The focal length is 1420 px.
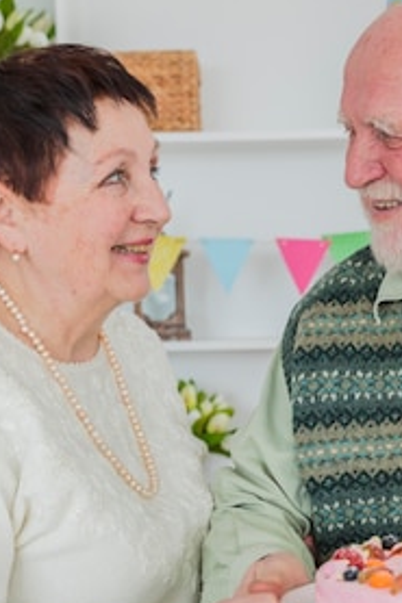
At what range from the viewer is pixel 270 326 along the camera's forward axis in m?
3.58

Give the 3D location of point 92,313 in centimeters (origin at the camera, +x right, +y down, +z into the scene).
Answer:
(-11, 1, 151)

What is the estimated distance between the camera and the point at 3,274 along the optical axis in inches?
58.4

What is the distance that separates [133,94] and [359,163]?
0.85ft

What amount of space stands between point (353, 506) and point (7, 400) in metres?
0.35

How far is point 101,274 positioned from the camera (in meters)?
1.48

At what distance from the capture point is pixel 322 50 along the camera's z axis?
3.54m

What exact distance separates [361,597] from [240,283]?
2517 mm

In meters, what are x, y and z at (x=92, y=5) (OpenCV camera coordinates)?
(-0.26, -0.72, 3.57)

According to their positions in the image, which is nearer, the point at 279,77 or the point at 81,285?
the point at 81,285

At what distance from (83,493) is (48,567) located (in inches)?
3.0

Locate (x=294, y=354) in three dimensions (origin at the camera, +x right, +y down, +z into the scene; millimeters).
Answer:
(96, 55, 1456)

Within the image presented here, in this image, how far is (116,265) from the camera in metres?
1.49

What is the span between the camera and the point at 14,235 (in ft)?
4.79

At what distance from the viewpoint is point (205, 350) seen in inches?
132

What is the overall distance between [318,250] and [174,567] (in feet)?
6.68

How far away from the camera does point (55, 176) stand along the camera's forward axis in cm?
144

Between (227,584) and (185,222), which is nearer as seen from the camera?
(227,584)

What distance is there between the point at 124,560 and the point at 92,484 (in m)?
0.08

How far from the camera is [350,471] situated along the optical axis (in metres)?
1.36

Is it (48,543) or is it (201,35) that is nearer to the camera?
(48,543)
